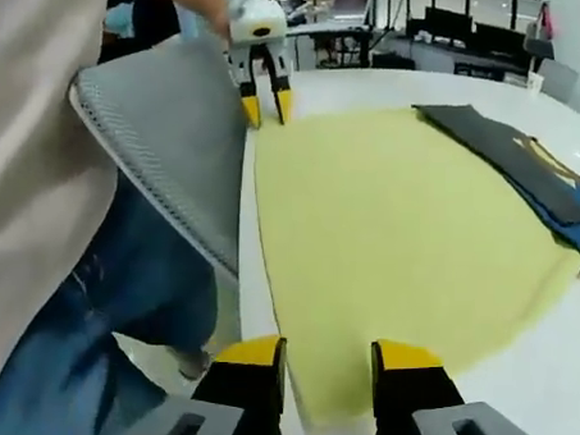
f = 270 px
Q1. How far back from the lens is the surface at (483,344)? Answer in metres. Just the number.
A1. 0.112

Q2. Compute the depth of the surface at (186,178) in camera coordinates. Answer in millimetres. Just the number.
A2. 193

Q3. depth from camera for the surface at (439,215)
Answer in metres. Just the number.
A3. 0.196

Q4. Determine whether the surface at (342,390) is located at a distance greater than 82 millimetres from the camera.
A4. yes

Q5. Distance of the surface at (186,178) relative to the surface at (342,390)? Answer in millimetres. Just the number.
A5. 174

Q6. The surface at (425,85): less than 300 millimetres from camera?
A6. no

